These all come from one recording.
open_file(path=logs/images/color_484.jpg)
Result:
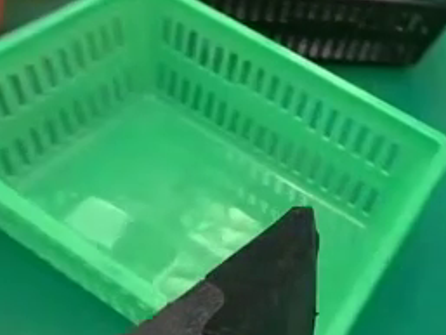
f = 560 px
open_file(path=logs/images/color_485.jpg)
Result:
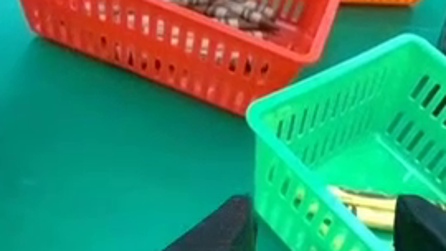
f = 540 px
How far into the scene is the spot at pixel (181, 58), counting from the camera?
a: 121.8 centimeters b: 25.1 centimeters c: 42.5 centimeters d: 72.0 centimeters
b
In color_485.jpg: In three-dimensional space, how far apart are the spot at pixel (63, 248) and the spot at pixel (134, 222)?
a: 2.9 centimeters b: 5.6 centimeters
a
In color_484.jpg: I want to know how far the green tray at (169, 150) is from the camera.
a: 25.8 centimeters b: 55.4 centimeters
a
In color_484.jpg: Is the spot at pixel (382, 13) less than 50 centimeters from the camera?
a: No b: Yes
b
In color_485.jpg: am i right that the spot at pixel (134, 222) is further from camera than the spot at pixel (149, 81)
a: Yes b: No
b
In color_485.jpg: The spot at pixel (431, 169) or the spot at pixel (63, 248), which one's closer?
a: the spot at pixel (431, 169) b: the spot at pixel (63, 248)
b
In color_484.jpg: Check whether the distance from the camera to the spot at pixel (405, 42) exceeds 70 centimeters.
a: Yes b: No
b
